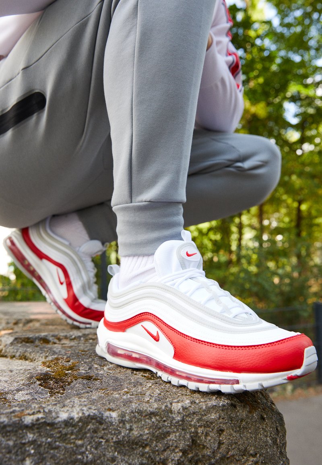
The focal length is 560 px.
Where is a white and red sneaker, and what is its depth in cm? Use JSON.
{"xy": [196, 329], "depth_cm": 70.3}
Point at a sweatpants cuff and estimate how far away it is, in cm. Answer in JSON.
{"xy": [147, 226], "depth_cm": 76.9}
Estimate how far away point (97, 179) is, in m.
1.045
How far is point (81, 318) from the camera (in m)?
1.065
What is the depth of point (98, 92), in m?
0.873
